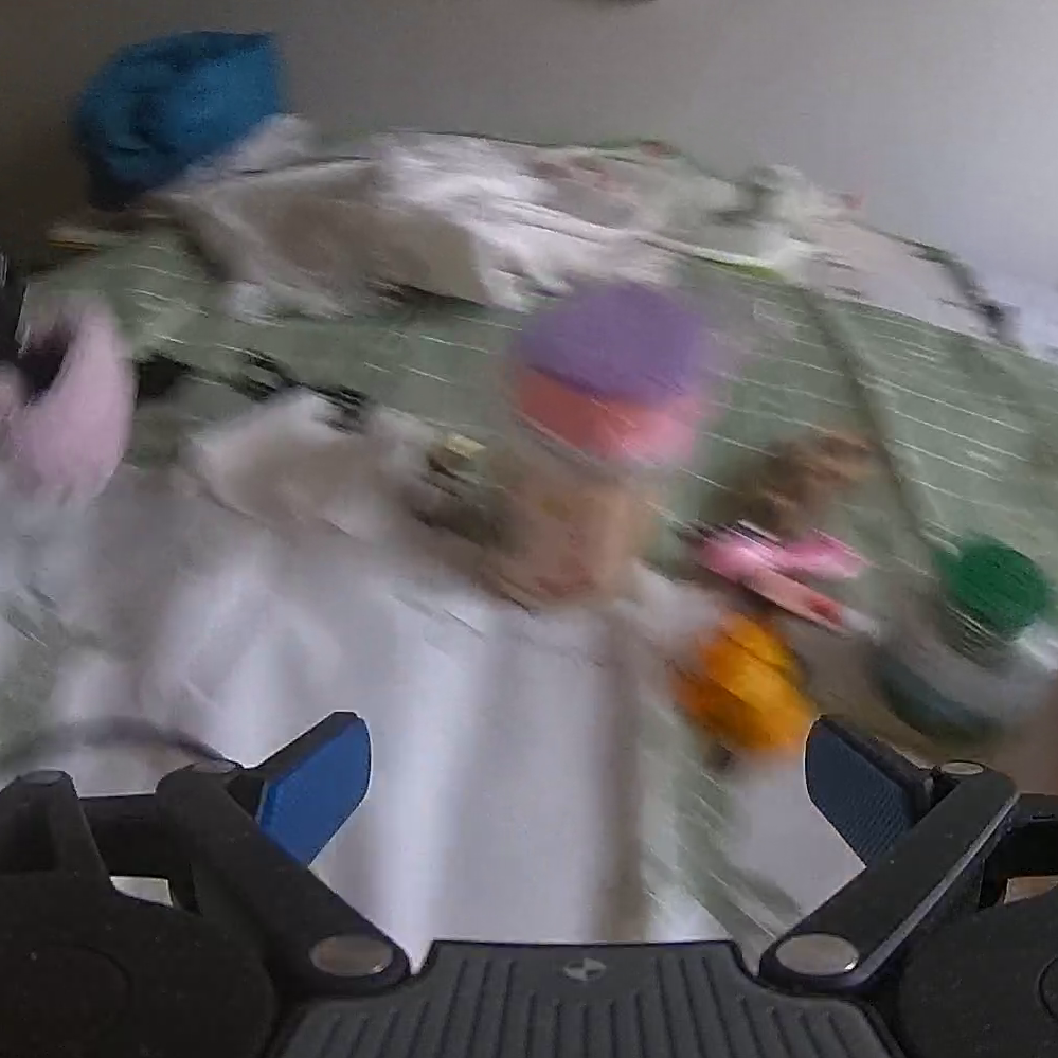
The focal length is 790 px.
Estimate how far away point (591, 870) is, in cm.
25.9
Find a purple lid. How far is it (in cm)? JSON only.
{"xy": [628, 340], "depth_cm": 31.3}
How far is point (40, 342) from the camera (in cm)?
27.9
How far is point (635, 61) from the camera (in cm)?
130.6
